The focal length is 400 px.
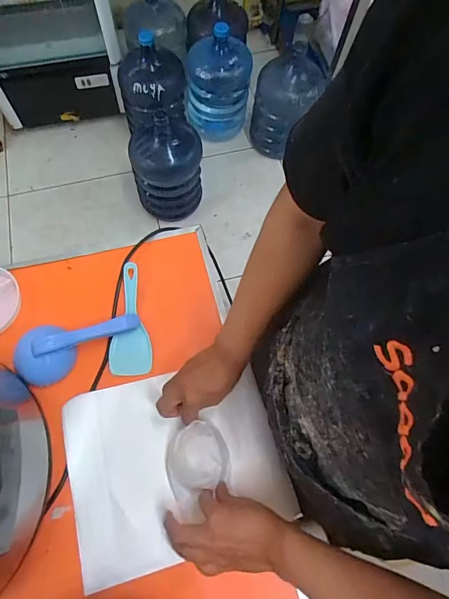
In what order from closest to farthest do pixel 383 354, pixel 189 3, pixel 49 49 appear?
pixel 383 354 < pixel 49 49 < pixel 189 3

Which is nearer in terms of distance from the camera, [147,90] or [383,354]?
[383,354]

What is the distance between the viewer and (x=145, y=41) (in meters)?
1.41

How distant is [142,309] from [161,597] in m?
0.42

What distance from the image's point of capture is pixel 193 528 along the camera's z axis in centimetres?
55.4

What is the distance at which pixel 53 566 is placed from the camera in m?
0.59

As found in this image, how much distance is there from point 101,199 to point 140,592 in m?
1.45

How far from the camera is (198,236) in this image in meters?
0.77

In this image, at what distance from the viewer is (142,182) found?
55.95 inches

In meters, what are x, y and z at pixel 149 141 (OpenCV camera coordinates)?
(-0.257, -0.542, 1.310)

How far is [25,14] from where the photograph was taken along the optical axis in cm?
126.2

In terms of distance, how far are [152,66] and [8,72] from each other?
0.54 metres

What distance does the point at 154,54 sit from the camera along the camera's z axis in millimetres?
1379

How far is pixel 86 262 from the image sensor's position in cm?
74.2

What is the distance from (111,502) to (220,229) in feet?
4.03

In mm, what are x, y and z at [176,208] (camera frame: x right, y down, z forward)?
(-195, -373, 1574)

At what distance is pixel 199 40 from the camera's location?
140.4cm

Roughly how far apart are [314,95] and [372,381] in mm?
1420

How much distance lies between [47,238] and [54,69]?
0.67 meters

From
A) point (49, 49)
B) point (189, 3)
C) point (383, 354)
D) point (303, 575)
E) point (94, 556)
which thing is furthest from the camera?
point (189, 3)

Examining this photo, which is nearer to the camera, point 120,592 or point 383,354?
point 383,354

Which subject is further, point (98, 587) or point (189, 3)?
point (189, 3)

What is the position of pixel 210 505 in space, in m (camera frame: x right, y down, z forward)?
(-0.021, 0.271, 0.580)
